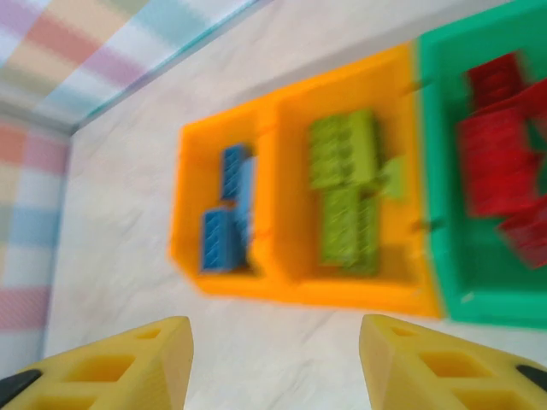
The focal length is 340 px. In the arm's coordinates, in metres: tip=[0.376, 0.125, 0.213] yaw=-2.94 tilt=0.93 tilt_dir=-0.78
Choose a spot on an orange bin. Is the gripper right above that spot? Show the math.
Orange bin: pixel (272, 123)
Spot straight below the gripper: (423, 312)
Error right in the picture ~ -0.090 m
Error up in the picture ~ 0.150 m
Picture right, in the arm's axes = (cos(yaw), sin(yaw)) = (cos(-2.94), sin(-2.94)) = (-0.980, -0.200)
Picture up, in the arm's axes = (-sin(yaw), cos(yaw)) = (0.200, -0.980)
Move = error right * picture right + error up * picture up = -0.090 * (-0.980, -0.200) + 0.150 * (0.200, -0.980) = (0.118, -0.129) m
Target = tip + move = (0.376, 0.125) + (0.118, -0.129) = (0.494, -0.004) m
Length of the move = sqrt(0.118**2 + (-0.129)**2) = 0.175 m
Lined up (within 0.02 m)? 0.175 >= 0.02, so no
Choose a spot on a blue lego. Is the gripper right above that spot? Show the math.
Blue lego: pixel (234, 154)
Spot straight below the gripper: (423, 312)
Error right in the picture ~ -0.184 m
Error up in the picture ~ 0.168 m
Picture right, in the arm's axes = (cos(yaw), sin(yaw)) = (cos(-2.94), sin(-2.94)) = (-0.980, -0.200)
Picture up, in the arm's axes = (-sin(yaw), cos(yaw)) = (0.200, -0.980)
Move = error right * picture right + error up * picture up = -0.184 * (-0.980, -0.200) + 0.168 * (0.200, -0.980) = (0.214, -0.128) m
Target = tip + move = (0.376, 0.125) + (0.214, -0.128) = (0.590, -0.003) m
Length of the move = sqrt(0.214**2 + (-0.128)**2) = 0.249 m
Lined up (within 0.02 m)? 0.249 >= 0.02, so no
